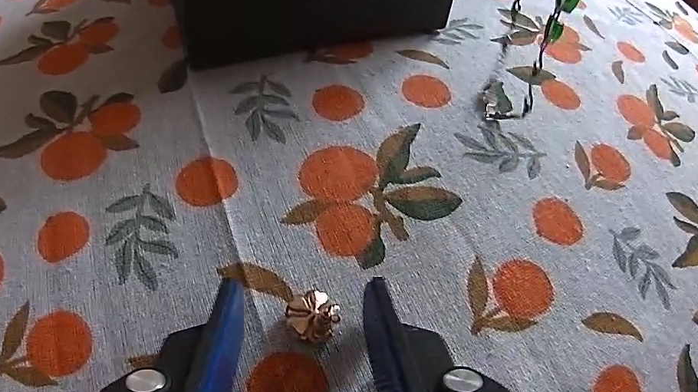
Can you estimate how wide the small gold-coloured ornament seen at (311, 315) actually is? Answer in a sentence.
I'd say 1.5 cm.
how far apart the small gold-coloured ornament seen at (311, 315) and the black box seen at (248, 0)
Tell me briefly.
11.9 cm
